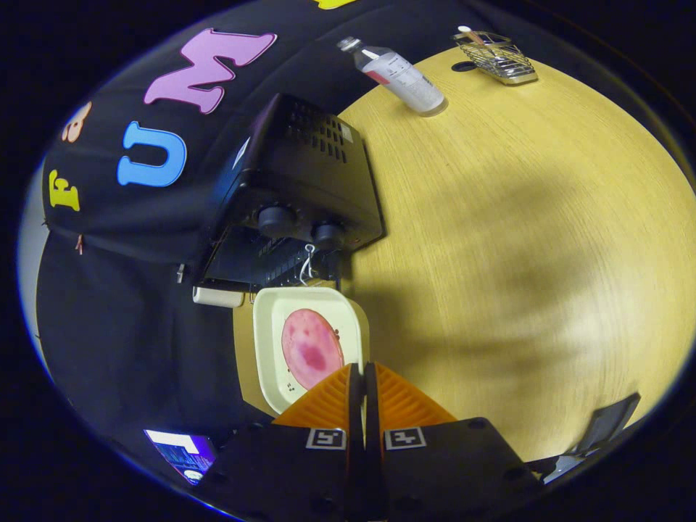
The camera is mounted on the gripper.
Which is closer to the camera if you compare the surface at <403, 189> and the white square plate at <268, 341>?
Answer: The white square plate at <268, 341>
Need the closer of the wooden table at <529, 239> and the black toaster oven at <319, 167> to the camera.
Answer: The wooden table
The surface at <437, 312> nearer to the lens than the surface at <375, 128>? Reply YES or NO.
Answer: YES
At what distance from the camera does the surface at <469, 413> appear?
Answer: Around 17.3 centimeters
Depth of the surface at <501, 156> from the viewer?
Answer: Around 19.8 centimeters
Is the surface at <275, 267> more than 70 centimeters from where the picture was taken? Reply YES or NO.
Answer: NO
